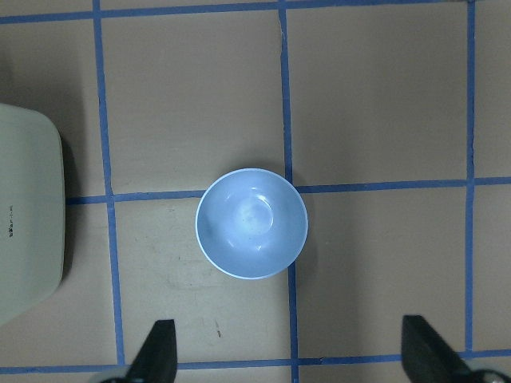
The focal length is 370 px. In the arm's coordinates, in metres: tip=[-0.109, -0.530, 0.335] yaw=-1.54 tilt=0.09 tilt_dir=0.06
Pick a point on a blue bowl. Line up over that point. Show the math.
Blue bowl: at (251, 219)
Spot straight below the gripper: (270, 230)
Error right in the image ≈ -0.025 m
Error up in the image ≈ 0.016 m
Image right, in the arm's axes = (cos(yaw), sin(yaw)) = (cos(-1.54), sin(-1.54)) = (0.031, -1.000)
Image up, in the arm's axes = (-sin(yaw), cos(yaw)) = (1.000, 0.031)
Move = error right × image right + error up × image up = -0.025 × (0.031, -1.000) + 0.016 × (1.000, 0.031) = (0.015, 0.025) m
New position = tip + move = (-0.109, -0.530) + (0.015, 0.025) = (-0.094, -0.505) m
Length of the move = √(0.015² + 0.025²) = 0.029 m
Lined up already (within 0.02 m)? 0.029 ≥ 0.02, so no
